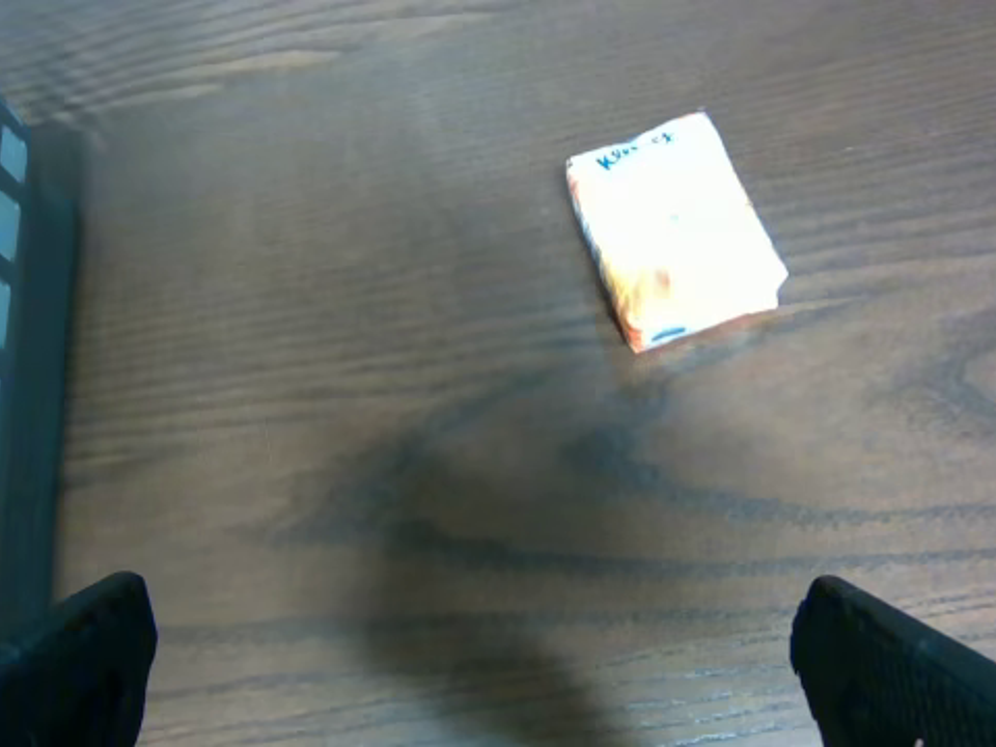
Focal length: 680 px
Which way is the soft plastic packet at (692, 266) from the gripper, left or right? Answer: Looks like right.
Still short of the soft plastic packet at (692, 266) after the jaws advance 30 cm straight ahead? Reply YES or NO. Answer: NO
